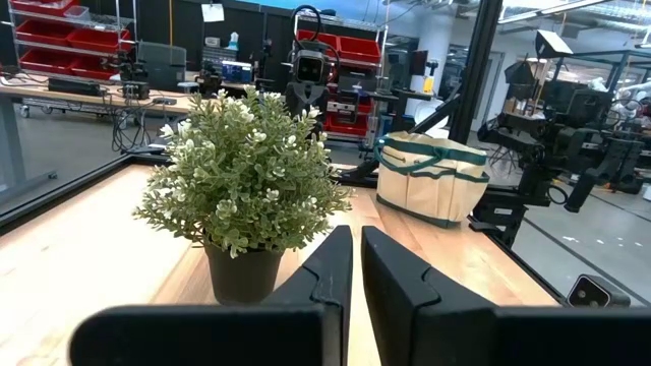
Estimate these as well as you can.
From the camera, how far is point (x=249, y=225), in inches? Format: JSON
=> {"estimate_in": 10.3}
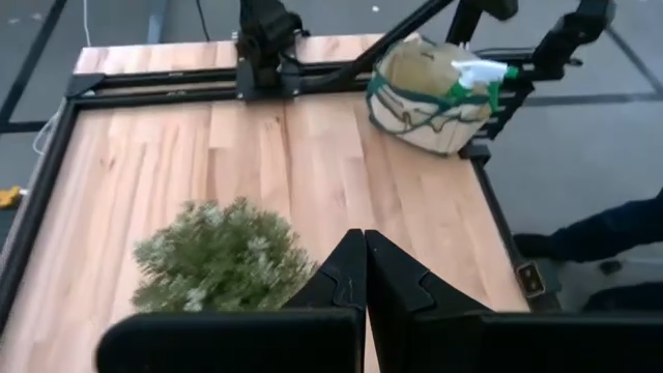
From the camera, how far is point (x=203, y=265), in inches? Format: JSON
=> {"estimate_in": 11.4}
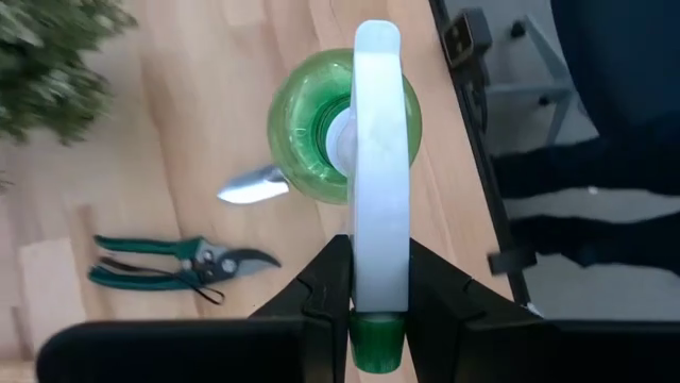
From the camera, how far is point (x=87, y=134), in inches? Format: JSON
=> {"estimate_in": 13.0}
